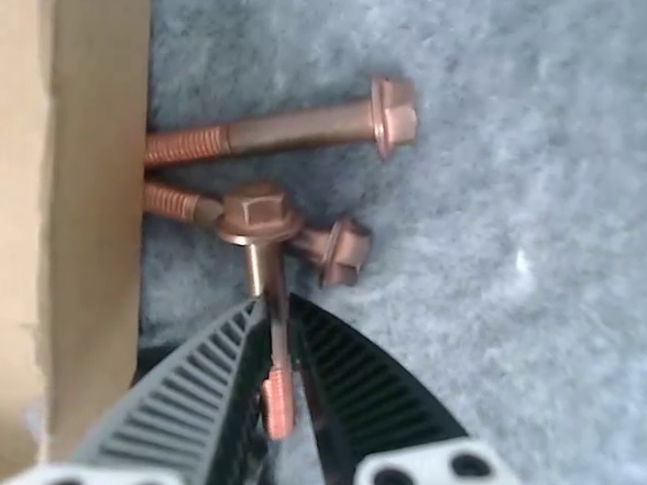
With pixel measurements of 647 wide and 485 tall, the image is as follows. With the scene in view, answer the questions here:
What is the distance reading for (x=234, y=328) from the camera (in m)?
0.110

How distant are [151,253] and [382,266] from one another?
2.56 inches

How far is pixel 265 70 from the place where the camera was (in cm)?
12.5

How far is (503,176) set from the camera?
4.90 inches

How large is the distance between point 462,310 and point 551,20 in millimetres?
73

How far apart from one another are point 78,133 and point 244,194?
37 millimetres

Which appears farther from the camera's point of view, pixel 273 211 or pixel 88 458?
pixel 273 211

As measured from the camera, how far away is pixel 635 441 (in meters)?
0.138

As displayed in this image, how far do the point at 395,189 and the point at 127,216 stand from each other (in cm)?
6.9

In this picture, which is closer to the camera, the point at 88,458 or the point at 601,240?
the point at 88,458

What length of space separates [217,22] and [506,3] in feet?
0.224

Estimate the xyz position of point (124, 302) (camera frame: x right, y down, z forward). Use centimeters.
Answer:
(-5.2, 1.6, 13.1)

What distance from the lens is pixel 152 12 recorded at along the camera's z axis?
0.409 feet

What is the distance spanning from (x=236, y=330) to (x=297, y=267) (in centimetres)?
3.1

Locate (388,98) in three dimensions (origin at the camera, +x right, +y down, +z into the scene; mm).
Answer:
(15, -32, 113)

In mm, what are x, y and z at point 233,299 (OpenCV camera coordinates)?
(-25, 16, 140)

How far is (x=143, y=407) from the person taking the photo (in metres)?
0.088

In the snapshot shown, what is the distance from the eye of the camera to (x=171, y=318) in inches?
5.69

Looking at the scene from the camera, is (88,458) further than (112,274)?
No

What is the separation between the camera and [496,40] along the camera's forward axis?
11.7cm

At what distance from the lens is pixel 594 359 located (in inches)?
5.26
